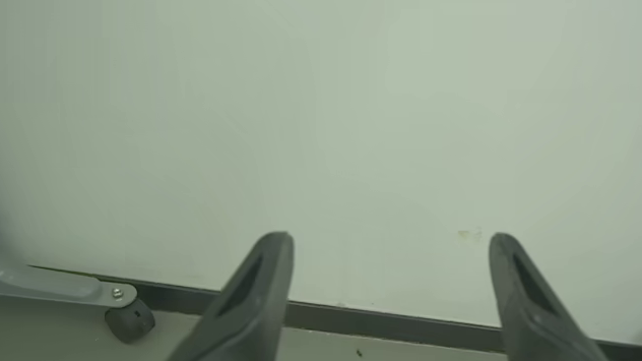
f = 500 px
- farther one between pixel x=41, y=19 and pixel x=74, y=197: Pixel x=74, y=197
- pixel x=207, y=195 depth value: 64 centimetres
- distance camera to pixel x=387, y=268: 66 centimetres
